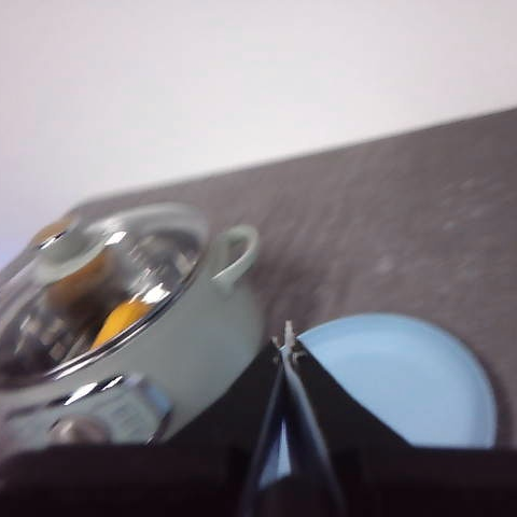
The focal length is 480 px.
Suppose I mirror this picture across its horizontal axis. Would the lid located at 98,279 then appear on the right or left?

left

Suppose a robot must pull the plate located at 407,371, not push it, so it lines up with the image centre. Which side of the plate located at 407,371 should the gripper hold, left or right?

left

